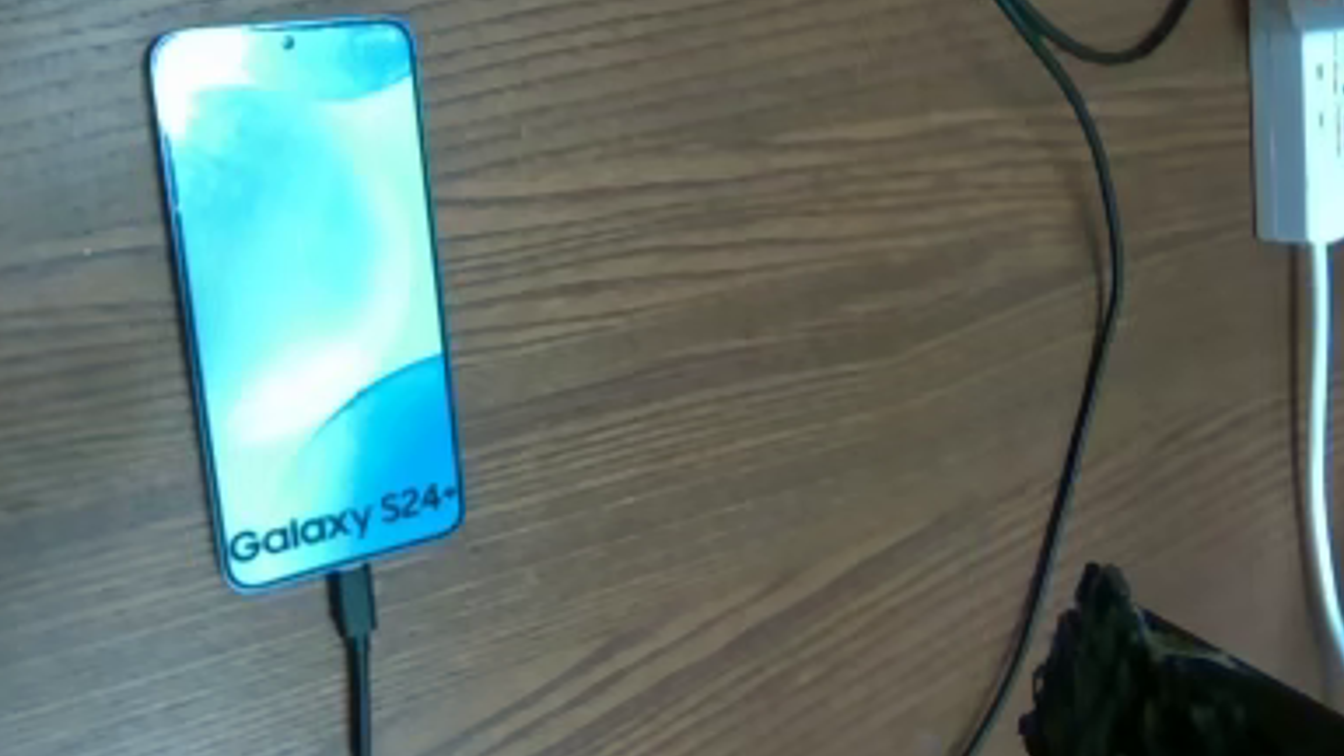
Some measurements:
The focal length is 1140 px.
**Question:** Suppose the phone gets flicked horizontally so it crosses the whole picture before leaving. Does it go right or left?
**Answer:** right

**Question:** If you cut out the phone and the power strip and pasted them in a row reversing their left-to-right order, which would be leftmost, the phone or the power strip?
**Answer:** the power strip

**Question:** Is the claim 'the power strip is nearer the camera than the phone' true?
**Answer:** no

**Question:** If the robot shifts sideways to the camera's right, does it go toward or away from the power strip?
**Answer:** toward

**Question:** Dragging both straight at the camera, does the phone reach it before the power strip?
**Answer:** yes

